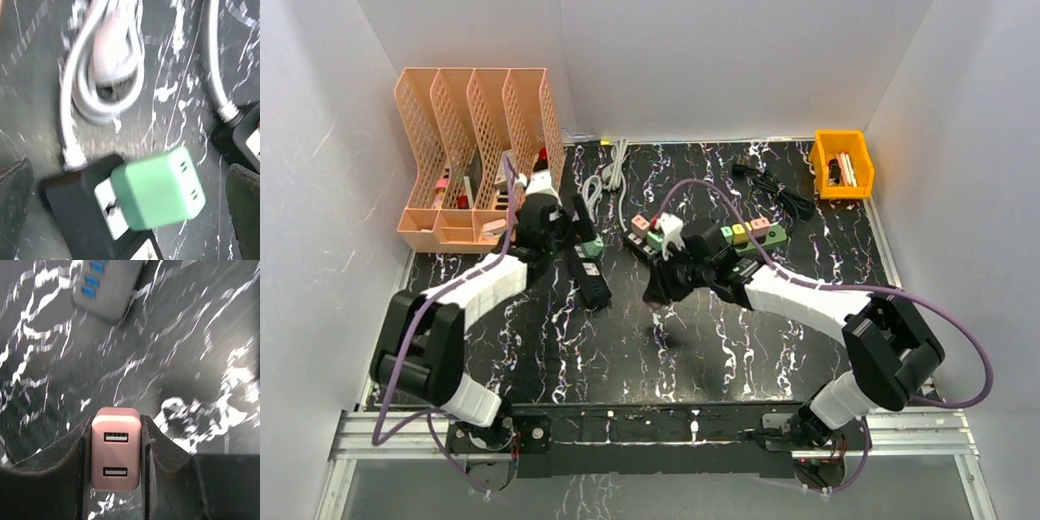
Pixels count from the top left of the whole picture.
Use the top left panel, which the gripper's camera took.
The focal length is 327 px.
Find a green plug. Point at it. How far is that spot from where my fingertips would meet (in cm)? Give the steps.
Where the fingertips would meet: at (126, 170), depth: about 14.9 cm
Green plug: at (157, 188), depth: about 19.0 cm
Ahead = object depth - fingertip depth = 19.0 - 14.9 = 4.1 cm
Right of the fingertips: about 1.7 cm
Down from the fingertips: about 1.6 cm
Total distance = sqrt(ahead^2 + right^2 + down^2) = sqrt(4.1^2 + 1.7^2 + 1.6^2) = 4.7 cm
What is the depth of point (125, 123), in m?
0.253
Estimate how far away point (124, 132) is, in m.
0.251
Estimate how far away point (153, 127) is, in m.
0.259
